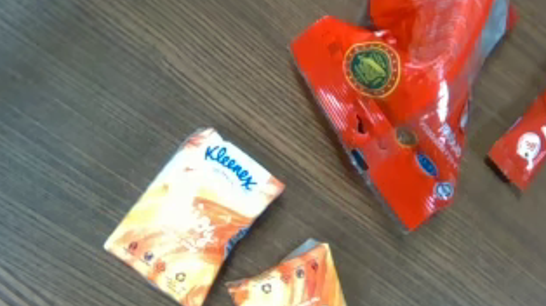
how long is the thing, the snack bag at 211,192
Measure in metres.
Looks like 0.070 meters.

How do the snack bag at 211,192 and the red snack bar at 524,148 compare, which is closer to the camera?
The snack bag is closest.

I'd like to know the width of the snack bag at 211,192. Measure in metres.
0.047 meters

